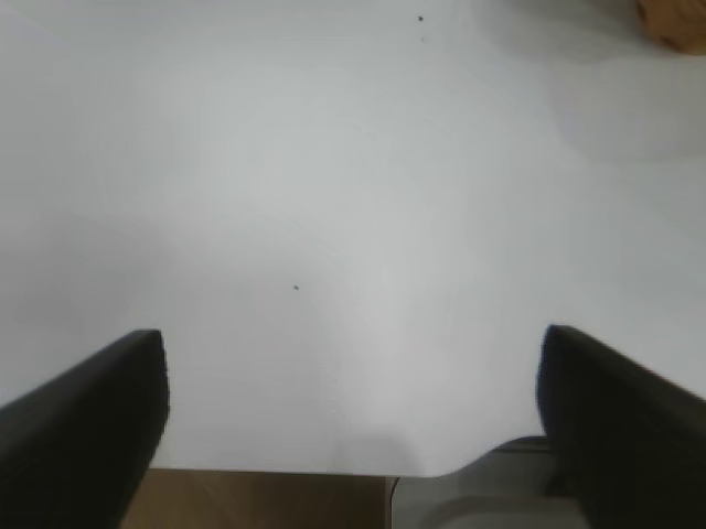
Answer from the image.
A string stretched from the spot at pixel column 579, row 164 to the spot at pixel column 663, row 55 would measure 3.0 inches.
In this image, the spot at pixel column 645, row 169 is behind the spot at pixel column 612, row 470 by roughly 8.2 inches.
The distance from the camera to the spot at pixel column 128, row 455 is 4.1 inches.
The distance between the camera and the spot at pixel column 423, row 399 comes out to 11.4 inches.
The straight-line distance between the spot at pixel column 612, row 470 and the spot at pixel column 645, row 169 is 9.8 inches.
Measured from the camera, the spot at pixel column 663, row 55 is 12.2 inches away.
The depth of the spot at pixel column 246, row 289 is 11.6 inches.
